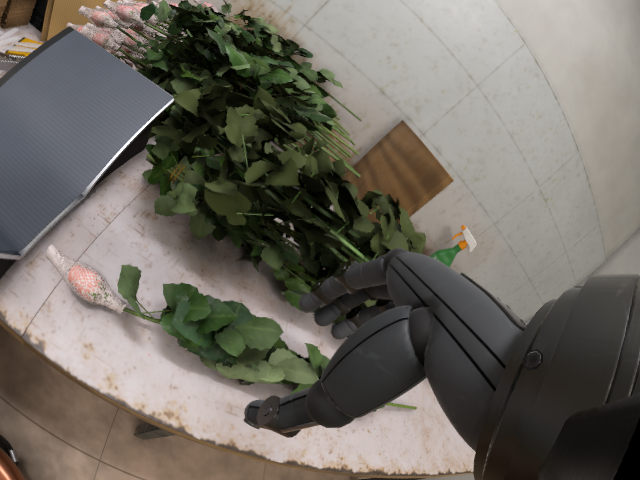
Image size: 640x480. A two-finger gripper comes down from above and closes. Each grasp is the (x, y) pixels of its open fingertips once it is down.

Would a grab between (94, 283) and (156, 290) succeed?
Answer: No

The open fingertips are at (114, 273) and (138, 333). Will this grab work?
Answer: Yes

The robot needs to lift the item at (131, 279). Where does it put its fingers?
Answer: [[103, 298], [146, 302]]

